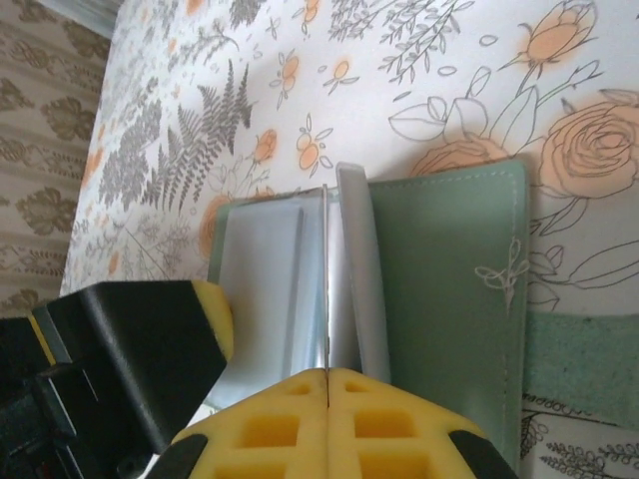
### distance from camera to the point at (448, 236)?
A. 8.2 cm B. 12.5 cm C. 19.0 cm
B

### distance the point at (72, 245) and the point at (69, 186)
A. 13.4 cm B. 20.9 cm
A

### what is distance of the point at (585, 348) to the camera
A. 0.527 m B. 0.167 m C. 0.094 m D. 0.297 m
C

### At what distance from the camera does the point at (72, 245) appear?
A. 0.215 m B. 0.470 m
B

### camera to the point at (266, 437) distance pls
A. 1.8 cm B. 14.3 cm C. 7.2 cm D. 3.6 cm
C

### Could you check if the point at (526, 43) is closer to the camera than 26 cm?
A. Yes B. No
A

